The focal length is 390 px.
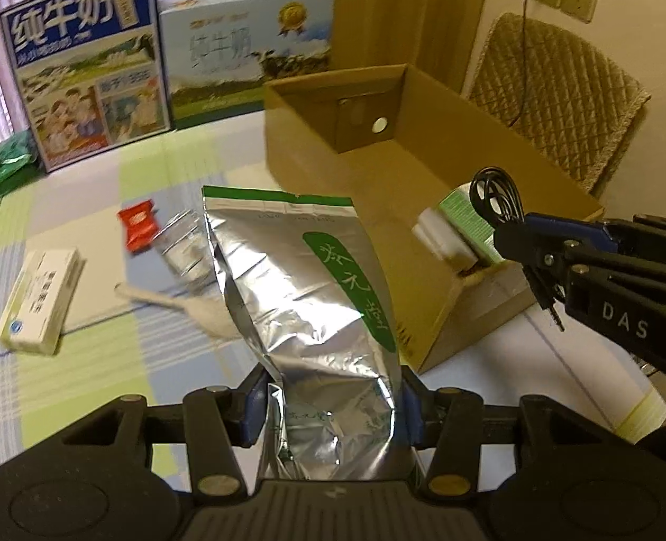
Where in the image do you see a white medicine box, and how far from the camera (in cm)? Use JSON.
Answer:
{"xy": [39, 301], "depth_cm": 32.2}

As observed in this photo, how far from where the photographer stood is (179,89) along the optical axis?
1.710 ft

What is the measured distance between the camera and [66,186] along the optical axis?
0.473 metres

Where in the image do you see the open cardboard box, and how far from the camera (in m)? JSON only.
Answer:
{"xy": [449, 277], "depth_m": 0.247}

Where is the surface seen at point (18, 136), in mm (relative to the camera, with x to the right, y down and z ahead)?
(-514, -222, 467)

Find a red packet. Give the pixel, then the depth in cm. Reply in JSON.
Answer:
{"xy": [140, 225], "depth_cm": 40.9}

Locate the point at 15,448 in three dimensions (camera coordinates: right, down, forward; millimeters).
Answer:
(-292, 161, 246)

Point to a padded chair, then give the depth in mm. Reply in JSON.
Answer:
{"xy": [560, 98], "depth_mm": 697}

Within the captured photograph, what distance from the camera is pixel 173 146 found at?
1.774 feet

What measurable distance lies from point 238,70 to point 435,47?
57.1 cm

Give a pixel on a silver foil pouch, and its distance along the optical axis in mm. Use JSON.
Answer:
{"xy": [301, 299], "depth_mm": 136}

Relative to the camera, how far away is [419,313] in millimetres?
297

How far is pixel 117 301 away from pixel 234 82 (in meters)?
0.385

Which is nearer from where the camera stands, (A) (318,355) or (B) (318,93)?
(A) (318,355)

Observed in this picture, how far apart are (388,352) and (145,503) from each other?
0.096m

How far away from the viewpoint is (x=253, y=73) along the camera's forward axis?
0.562 metres

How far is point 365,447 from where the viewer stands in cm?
12.0

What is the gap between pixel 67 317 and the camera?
344 mm

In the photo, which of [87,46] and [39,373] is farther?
[87,46]

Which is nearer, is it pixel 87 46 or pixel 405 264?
pixel 405 264

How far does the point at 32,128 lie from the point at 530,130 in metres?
0.975

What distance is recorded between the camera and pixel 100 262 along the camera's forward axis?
39.4 centimetres

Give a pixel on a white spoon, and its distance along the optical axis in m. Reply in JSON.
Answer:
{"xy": [185, 306], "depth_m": 0.363}
